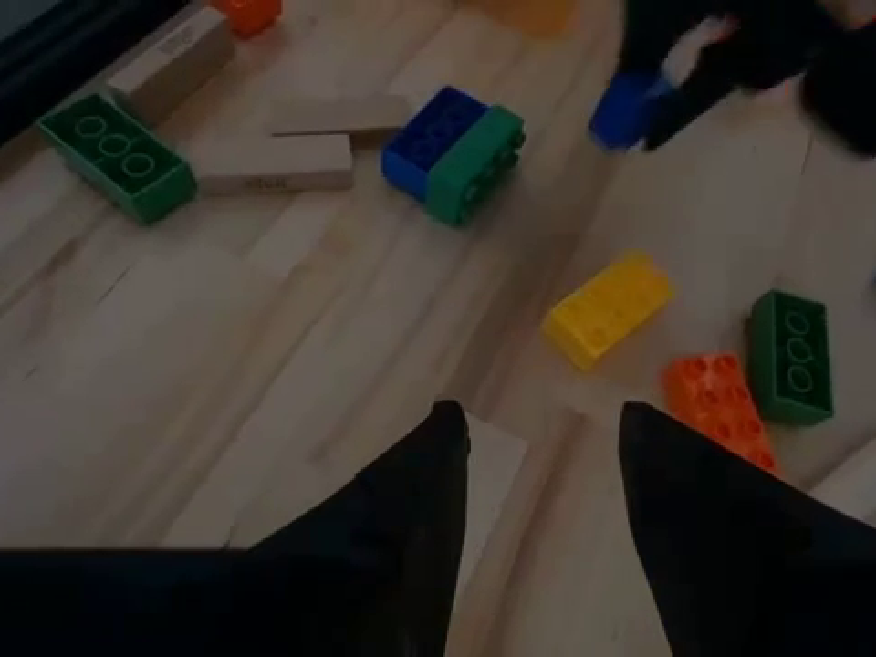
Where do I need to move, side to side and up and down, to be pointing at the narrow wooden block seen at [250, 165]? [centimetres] left by 13.2; up by 3.5
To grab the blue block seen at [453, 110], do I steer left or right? left
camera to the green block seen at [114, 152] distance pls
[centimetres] 27.8
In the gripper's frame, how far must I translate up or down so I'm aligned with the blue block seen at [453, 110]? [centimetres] up by 6.0
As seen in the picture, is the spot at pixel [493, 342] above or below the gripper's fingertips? above
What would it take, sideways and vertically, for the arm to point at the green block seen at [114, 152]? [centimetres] left by 19.3; up by 4.2
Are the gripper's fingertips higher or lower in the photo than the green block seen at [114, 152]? lower
